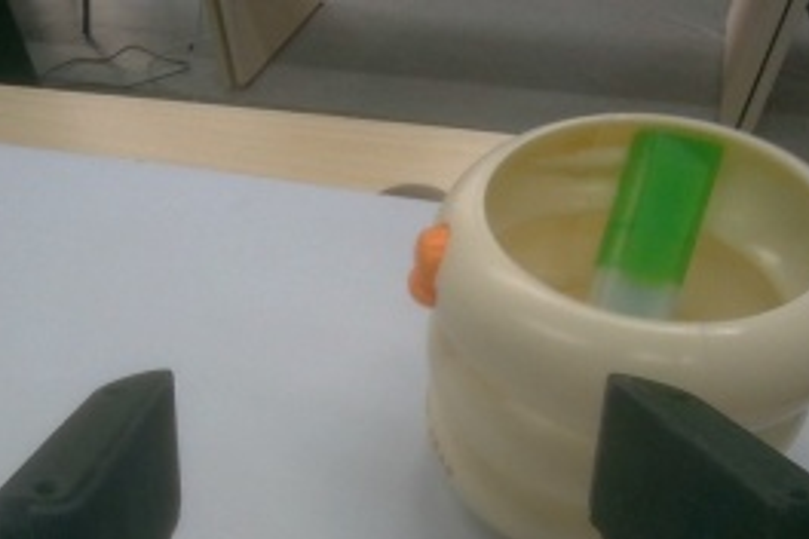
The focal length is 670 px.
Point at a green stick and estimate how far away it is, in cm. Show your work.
Position in the image: (651, 215)
Endpoints: (613, 211), (698, 236)
Span in pixels = sqrt((698 - 613)**2 + (236 - 211)**2) = 89 px
True span ~ 2.2 cm
Depth = focal length * true span / span in pixels = 670 * 2.2 / 89 = 16.6 cm
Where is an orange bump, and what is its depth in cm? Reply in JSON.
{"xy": [430, 264], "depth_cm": 16.5}
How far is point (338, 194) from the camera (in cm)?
33.2
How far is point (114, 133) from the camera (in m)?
0.433
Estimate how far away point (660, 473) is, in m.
0.085
